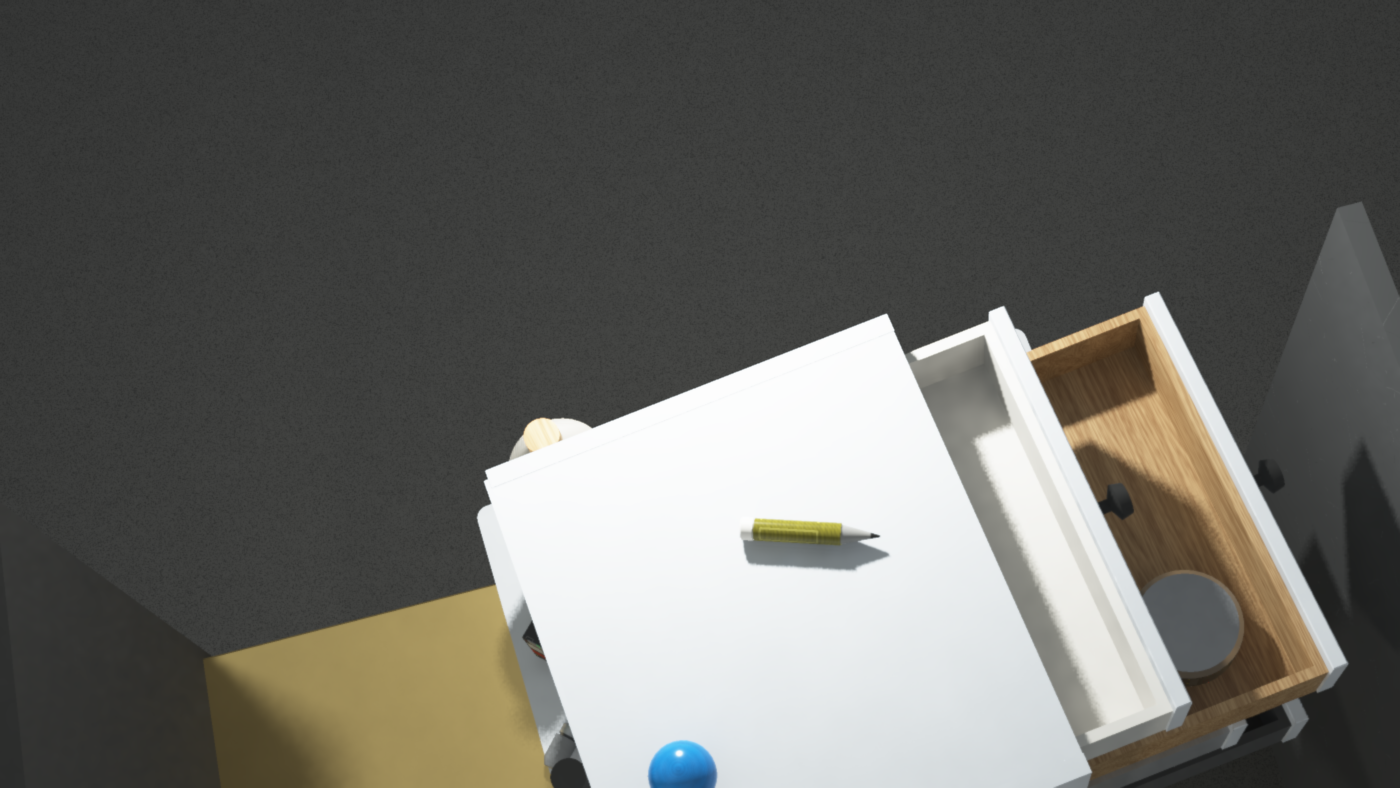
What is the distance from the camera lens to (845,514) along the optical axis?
4.893 feet

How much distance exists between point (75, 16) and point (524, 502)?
1821 mm

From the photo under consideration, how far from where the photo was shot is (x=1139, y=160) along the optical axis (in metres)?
2.759

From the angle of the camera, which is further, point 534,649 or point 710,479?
point 534,649

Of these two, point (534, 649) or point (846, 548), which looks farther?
point (534, 649)

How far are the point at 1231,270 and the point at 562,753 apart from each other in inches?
48.06

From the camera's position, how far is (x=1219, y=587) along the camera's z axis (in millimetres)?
1590

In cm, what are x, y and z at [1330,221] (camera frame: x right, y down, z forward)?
(81.5, -22.3, 269.6)

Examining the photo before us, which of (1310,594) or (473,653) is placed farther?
(473,653)

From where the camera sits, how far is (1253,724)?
1767 millimetres

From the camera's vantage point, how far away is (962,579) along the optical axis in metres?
1.464

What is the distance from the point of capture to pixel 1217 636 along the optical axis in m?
1.576

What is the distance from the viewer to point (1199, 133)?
2.763 m

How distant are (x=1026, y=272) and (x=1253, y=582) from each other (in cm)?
114.5

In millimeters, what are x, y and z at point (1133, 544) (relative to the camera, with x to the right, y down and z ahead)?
(342, 119, 1645)

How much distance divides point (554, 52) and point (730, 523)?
1.552 meters

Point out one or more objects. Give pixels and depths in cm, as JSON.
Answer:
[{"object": "marker", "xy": [800, 531], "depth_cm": 147.4}, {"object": "can", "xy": [1195, 623], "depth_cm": 158.2}]

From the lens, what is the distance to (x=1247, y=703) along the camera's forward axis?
60.28 inches
